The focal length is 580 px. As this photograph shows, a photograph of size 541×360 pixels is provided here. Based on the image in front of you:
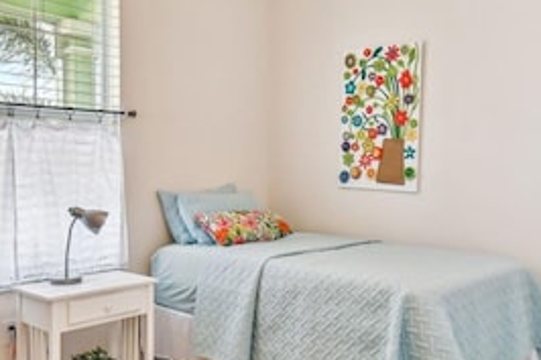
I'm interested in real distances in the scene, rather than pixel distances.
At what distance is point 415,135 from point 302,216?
104cm

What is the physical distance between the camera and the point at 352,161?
360 centimetres

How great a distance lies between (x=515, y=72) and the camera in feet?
9.34

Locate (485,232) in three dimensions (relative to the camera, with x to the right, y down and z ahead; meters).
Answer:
(1.14, 0.28, 2.97)

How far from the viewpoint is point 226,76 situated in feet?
12.8

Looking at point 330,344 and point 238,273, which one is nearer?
point 330,344

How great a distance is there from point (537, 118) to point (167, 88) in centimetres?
209

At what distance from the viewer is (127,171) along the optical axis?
337 cm

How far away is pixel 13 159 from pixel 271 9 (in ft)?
6.81

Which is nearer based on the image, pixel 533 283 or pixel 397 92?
pixel 533 283

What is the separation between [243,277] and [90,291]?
2.18 ft

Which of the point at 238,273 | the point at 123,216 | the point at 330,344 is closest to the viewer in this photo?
the point at 330,344

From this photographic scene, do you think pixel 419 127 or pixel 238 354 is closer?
pixel 238 354

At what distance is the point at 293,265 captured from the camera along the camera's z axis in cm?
259

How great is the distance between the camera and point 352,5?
3.62m

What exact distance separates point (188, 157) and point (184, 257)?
2.45 feet

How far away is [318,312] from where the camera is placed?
2391 millimetres

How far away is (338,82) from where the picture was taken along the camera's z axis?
3.69 metres

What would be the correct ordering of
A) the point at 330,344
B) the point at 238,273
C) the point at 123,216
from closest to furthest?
the point at 330,344 → the point at 238,273 → the point at 123,216

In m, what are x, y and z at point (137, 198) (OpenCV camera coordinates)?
(-0.73, 0.11, 3.42)

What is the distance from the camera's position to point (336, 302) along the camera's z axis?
2.33m

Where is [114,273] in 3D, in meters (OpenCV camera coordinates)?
(-0.77, 0.48, 3.09)

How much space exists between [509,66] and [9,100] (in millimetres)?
2445
